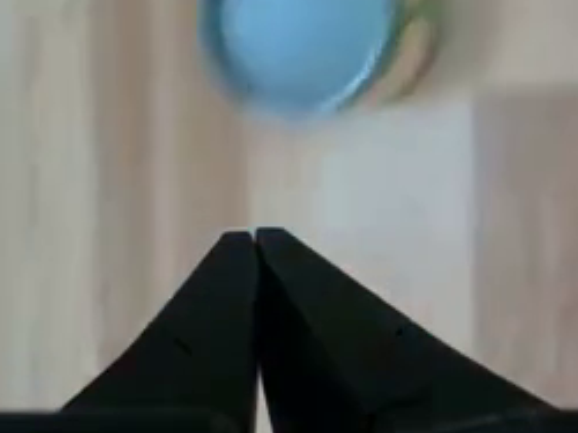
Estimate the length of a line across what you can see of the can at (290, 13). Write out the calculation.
Actual size ≈ 8.4 cm
Opposite edges: (199, 13), (440, 13)
Size in pixels = 440 - 199 = 241 px
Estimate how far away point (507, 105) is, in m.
0.25
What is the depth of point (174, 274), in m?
0.33
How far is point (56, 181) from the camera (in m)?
0.36
